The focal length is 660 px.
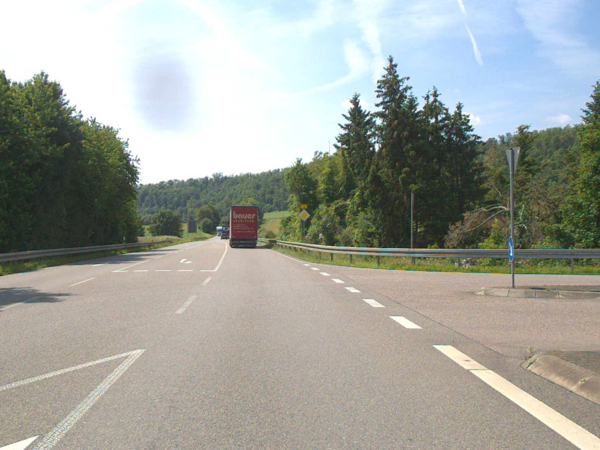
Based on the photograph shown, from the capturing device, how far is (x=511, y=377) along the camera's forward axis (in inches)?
270

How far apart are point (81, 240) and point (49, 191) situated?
9896 millimetres

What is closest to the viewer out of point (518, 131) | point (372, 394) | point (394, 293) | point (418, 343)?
point (372, 394)

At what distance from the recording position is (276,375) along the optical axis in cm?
677

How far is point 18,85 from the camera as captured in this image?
37.5 meters

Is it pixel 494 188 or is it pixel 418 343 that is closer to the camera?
pixel 418 343

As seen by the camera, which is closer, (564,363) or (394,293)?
(564,363)

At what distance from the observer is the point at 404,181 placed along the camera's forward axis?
41.0m

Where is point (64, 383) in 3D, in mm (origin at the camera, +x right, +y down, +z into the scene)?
(-2289, 1468, 6328)

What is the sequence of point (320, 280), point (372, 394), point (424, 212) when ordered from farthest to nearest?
1. point (424, 212)
2. point (320, 280)
3. point (372, 394)

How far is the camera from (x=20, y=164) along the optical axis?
34.0 m

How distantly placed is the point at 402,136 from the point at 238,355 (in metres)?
36.1

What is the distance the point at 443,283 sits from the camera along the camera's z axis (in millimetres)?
18888

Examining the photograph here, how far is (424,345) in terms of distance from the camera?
865cm

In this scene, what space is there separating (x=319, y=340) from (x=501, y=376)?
277 centimetres

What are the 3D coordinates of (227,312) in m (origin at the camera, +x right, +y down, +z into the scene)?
(-1.31, 1.50, 11.81)

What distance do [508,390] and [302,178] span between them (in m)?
62.3

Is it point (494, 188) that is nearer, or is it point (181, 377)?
point (181, 377)

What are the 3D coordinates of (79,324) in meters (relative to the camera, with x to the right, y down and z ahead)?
(-3.45, 1.48, 10.17)

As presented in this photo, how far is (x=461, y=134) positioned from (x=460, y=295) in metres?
36.0

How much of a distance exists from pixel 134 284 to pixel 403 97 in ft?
98.6

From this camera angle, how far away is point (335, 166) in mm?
77013

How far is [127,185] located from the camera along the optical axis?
6052cm
